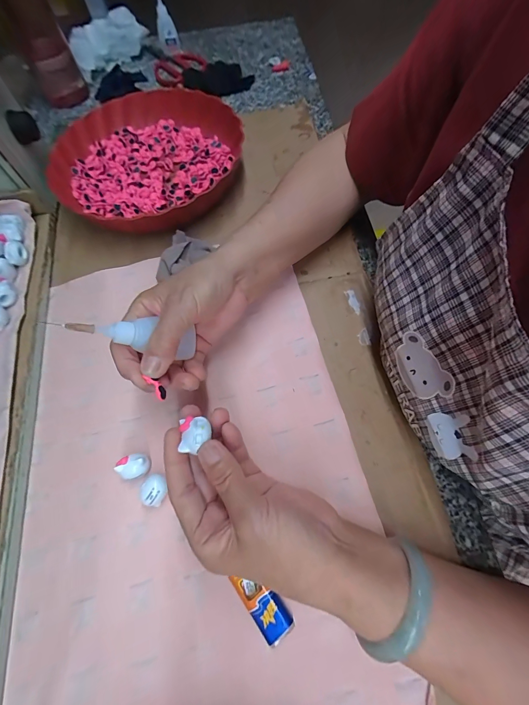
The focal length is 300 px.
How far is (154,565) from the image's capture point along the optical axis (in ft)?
0.795

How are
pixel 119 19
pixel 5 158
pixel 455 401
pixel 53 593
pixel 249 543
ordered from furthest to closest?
1. pixel 119 19
2. pixel 5 158
3. pixel 53 593
4. pixel 455 401
5. pixel 249 543

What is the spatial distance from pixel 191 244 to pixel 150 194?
0.123 m

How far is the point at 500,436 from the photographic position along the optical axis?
0.540ft

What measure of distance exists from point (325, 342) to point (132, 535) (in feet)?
0.801

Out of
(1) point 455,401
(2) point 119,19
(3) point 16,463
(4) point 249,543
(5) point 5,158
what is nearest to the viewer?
(4) point 249,543

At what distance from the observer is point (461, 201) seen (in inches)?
7.20

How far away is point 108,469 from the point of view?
275 mm

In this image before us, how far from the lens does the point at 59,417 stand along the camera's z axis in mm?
296

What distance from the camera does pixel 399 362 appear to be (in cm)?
24.4

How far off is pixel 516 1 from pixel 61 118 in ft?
2.139

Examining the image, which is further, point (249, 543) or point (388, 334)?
point (388, 334)

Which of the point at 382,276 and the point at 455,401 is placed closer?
the point at 455,401

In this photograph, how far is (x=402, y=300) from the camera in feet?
0.767

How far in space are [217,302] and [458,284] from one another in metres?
0.168

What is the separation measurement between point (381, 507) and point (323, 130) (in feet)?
1.694

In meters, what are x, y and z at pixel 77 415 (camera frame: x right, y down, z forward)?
(-0.181, 0.061, 0.295)

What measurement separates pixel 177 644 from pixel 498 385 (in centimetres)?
27.3

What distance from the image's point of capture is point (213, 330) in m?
0.270

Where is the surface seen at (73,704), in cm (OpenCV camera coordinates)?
(-13.2, 24.3, 21.0)

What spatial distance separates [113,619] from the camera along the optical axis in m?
0.229

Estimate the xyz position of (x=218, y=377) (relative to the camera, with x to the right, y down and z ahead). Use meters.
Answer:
(-0.046, 0.025, 0.302)

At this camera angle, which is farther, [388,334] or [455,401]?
[388,334]
